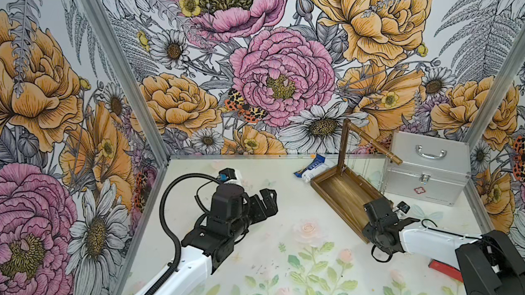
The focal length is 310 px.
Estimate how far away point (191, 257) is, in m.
0.551
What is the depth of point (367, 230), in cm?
89.8
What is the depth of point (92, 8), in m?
0.824
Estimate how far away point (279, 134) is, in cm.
120.0
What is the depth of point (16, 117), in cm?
62.3
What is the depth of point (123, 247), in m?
1.011
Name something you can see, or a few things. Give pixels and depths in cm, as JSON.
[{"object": "white blue toothpaste tube", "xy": [314, 168], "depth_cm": 115.8}]
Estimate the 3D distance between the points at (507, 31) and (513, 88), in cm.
17.5
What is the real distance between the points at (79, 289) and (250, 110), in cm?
72.9
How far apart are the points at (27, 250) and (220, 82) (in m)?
0.679
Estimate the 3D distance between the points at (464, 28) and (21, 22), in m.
1.078
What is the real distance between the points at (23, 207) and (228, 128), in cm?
66.9
